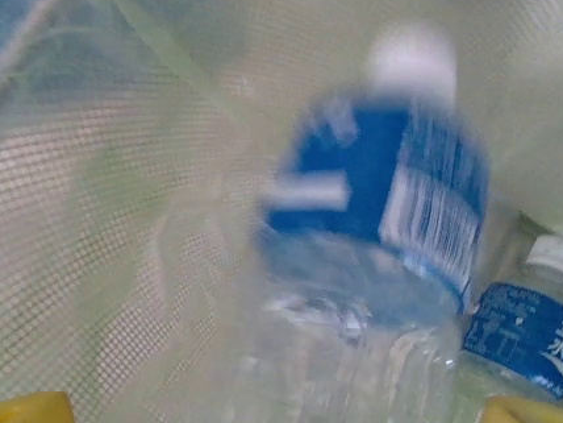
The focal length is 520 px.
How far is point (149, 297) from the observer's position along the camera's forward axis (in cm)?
22.3

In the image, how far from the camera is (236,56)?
221mm

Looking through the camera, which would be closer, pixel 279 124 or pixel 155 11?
pixel 155 11

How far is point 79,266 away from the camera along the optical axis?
7.58 inches

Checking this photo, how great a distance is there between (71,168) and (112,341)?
70 millimetres

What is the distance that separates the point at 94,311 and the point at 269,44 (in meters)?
0.13

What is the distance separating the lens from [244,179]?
26.9 centimetres

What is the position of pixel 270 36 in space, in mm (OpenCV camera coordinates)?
(-5, -74, 221)

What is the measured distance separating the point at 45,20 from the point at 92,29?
1.6cm

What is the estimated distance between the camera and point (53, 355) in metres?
0.18

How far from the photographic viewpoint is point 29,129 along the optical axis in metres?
0.16

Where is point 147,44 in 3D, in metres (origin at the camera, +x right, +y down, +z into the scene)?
(-0.050, -0.062, 0.193)

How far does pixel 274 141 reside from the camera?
0.885ft

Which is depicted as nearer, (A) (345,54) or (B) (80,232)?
(B) (80,232)

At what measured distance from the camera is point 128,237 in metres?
0.22

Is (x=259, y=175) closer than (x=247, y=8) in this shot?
No

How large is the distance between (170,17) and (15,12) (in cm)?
5.4

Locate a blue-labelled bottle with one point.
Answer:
(379,207)
